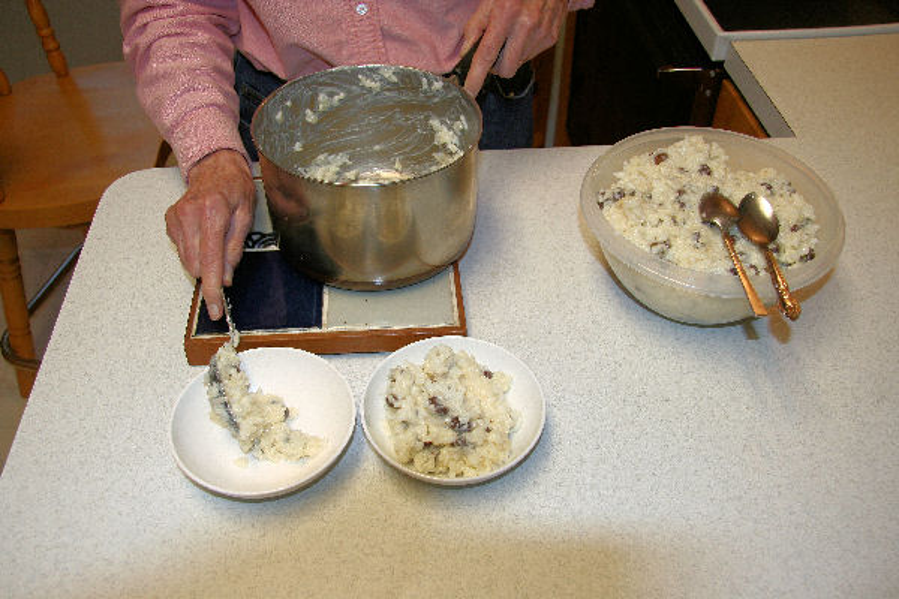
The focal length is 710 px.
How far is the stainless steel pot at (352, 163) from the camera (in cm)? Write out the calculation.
Endpoints: (250, 133), (482, 133)
Physical size ≈ 31.0 cm
Size in the image = 482 - 250 = 232 px
Depth = focal length · physical size / size in the image = 710 · 31.0 / 232 = 94.9 cm
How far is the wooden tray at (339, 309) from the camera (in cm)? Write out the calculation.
Endpoints: (185, 332), (463, 303)
Physical size ≈ 35.8 cm
Size in the image = √((463 - 185)² + (332 - 303)²) = 280 px
Depth = focal length · physical size / size in the image = 710 · 35.8 / 280 = 90.8 cm
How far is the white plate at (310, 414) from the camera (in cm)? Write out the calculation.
Endpoints: (170, 422), (356, 422)
Physical size ≈ 20.9 cm
Size in the image = 356 - 170 = 186 px
Depth = focal length · physical size / size in the image = 710 · 20.9 / 186 = 79.8 cm
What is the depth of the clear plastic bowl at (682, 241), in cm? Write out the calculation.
Endpoints: (582, 224), (844, 224)
Physical size ≈ 34.0 cm
Size in the image = 844 - 582 = 262 px
Depth = focal length · physical size / size in the image = 710 · 34.0 / 262 = 92.1 cm
